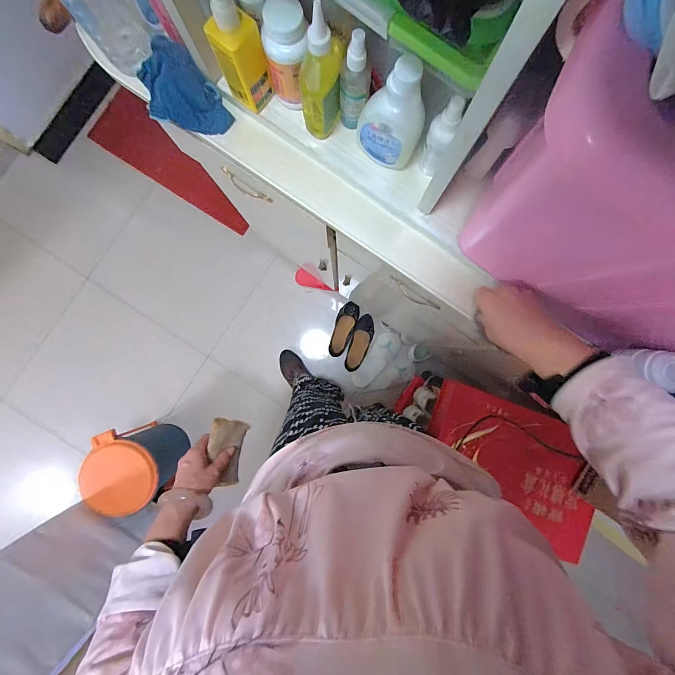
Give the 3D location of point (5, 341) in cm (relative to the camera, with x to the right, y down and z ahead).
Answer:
(-141.4, 1.5, 144.2)

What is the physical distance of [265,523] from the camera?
27.7cm

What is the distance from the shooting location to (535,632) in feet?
0.514

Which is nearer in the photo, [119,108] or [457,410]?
[457,410]

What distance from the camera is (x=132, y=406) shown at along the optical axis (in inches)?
73.64

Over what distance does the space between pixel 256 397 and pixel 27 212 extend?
1.223 metres

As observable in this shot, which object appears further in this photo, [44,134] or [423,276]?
[44,134]

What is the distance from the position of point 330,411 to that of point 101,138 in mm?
1588

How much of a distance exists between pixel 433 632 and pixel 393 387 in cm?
119.7

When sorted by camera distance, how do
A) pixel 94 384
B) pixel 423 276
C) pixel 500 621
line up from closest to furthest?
pixel 500 621, pixel 423 276, pixel 94 384

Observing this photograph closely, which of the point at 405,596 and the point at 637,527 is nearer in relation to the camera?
the point at 405,596

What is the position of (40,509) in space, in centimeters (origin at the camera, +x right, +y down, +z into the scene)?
(-139.9, 81.2, 161.1)

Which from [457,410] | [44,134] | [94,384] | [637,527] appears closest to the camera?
[637,527]

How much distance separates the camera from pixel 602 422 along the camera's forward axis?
29.5 cm

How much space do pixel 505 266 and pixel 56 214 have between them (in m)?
1.807

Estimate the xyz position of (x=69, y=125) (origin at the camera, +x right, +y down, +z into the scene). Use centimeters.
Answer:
(-106.0, -84.5, 130.6)

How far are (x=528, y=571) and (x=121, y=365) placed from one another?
6.600ft

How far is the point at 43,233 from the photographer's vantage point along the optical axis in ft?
4.673

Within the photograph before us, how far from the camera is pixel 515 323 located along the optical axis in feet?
1.267

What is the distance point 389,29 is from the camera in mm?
306

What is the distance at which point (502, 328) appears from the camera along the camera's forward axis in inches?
15.84

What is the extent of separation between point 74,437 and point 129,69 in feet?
5.974

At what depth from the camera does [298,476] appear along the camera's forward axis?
14.26 inches
